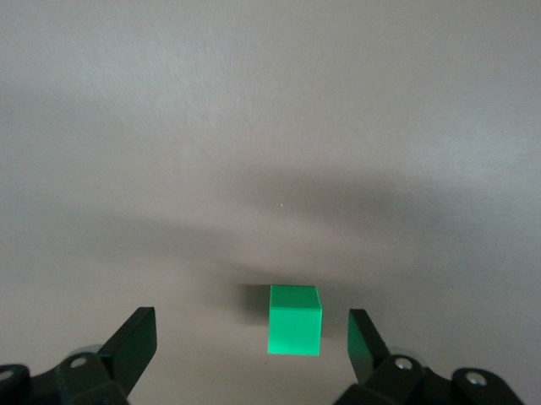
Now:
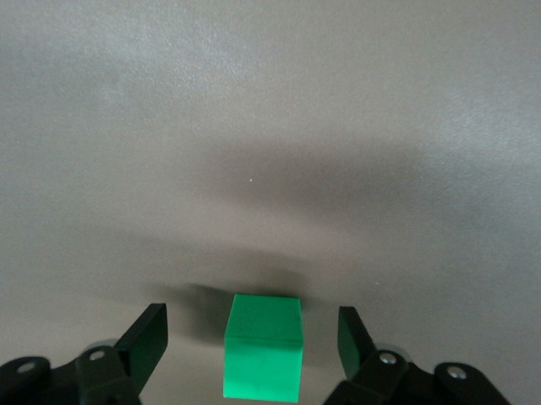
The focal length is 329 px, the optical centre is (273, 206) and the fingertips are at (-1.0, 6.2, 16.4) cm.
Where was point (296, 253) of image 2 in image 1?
[312, 252]
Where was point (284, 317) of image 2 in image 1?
[307, 297]
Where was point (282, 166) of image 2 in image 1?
[297, 186]
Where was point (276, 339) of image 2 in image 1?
[303, 310]
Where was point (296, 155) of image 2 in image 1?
[305, 178]
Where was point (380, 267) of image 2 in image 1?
[373, 262]
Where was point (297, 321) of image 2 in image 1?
[316, 299]
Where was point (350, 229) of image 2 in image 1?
[349, 235]
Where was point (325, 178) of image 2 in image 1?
[328, 195]
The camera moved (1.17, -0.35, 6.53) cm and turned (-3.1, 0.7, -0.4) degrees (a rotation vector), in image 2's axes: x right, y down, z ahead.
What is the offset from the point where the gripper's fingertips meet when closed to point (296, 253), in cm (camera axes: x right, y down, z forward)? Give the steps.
Same point in image 1: (312, 252)
Lens distortion: small
Corrected for the turn = (312, 252) rotated by (3.1, -0.7, 0.4) degrees = (307, 234)
Shift in y = 234 - 253 = -19 px
Pixels from centre = 234 - 206 = 28 px
Depth = (focal length * move down - pixels from centre * move ahead) / shift = (329 * (-0.35) - 28 * 6.53) / (-19) = (-115.15 - 182.84) / (-19) = -297.99 / (-19) = 15.7 cm
Right of the camera = (x - centre x) * depth / focal length = (296 - 273) * 15.7 / 329 = 1.1 cm
Down from the camera = (y - centre y) * depth / focal length = (253 - 206) * 15.7 / 329 = 2.2 cm
Offset = (right, down, depth) - fingertips = (1.1, 2.2, 15.7) - (-1.0, 6.2, 16.4) = (2.1, -4.0, -0.7) cm
Would closing now pinch that exact spot? no
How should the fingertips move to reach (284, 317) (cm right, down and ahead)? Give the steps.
Same point in image 1: (307, 297)
Lens distortion: small
Corrected for the turn = (307, 297) rotated by (3.1, -0.7, 0.4) degrees = (302, 278)
Shift in y = 278 - 317 = -39 px
Pixels from centre = 278 - 206 = 72 px
Depth = (focal length * move down - pixels from centre * move ahead) / shift = (329 * (-0.35) - 72 * 6.53) / (-39) = (-115.15 - 470.16) / (-39) = -585.31 / (-39) = 15.0 cm
Right of the camera = (x - centre x) * depth / focal length = (284 - 273) * 15.0 / 329 = 0.5 cm
Down from the camera = (y - centre y) * depth / focal length = (317 - 206) * 15.0 / 329 = 5.1 cm
Offset = (right, down, depth) - fingertips = (0.5, 5.1, 15.0) - (-1.0, 6.2, 16.4) = (1.5, -1.1, -1.4) cm
Would closing now pinch that exact spot? maybe
